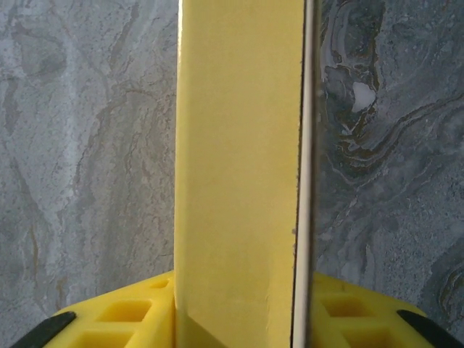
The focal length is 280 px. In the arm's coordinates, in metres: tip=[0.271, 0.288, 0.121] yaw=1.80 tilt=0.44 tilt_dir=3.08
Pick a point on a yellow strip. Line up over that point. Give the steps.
Yellow strip: at (239, 87)
Spot straight below the gripper: (236, 281)
Gap right in the picture ≈ -0.003 m
Gap up in the picture ≈ 0.055 m
Picture right, in the arm's axes = (cos(yaw), sin(yaw)) = (cos(1.80), sin(1.80)) = (-0.227, 0.974)
Picture up, in the arm's axes = (-sin(yaw), cos(yaw)) = (-0.974, -0.227)
Move = gap right × picture right + gap up × picture up = -0.003 × (-0.227, 0.974) + 0.055 × (-0.974, -0.227) = (-0.053, -0.015) m
Target = tip + move = (0.271, 0.288) + (-0.053, -0.015) = (0.218, 0.273) m
Length of the move = √((-0.053)² + (-0.015)²) = 0.055 m
Already lined up (within 0.02 m)? 0.055 ≥ 0.02, so no
